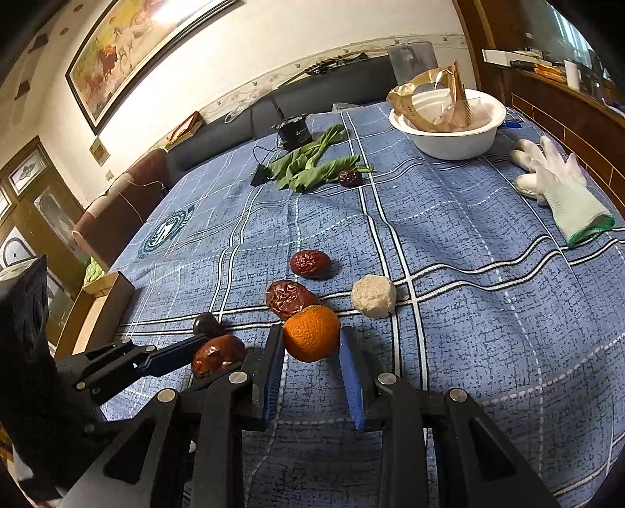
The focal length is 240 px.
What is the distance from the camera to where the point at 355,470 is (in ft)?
0.283

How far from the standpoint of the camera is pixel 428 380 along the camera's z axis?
10.4 cm

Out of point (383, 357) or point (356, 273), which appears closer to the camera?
point (383, 357)

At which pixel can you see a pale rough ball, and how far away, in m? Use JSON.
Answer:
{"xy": [374, 296], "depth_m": 0.136}

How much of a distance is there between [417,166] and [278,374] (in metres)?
0.234

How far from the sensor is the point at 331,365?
13.3 centimetres

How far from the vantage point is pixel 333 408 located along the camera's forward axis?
11.5cm

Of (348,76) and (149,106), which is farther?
(149,106)

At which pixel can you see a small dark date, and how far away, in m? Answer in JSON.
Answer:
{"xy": [349, 177], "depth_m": 0.243}

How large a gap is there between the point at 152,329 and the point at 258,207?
0.636ft

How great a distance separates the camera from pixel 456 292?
12.5cm

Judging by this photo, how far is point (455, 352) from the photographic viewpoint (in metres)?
0.107

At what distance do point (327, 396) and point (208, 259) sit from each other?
20.1 cm

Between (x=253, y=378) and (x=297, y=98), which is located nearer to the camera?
(x=253, y=378)

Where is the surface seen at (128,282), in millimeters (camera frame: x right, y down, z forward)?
(-273, 19, 289)

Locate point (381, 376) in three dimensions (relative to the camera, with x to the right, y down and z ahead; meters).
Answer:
(0.027, 0.039, 0.079)

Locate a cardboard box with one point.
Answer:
(97,308)

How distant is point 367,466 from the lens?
0.086 metres

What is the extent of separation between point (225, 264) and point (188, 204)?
0.299m

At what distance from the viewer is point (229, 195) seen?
0.370 metres

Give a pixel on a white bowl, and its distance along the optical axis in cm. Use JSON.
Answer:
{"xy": [453, 136], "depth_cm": 17.1}
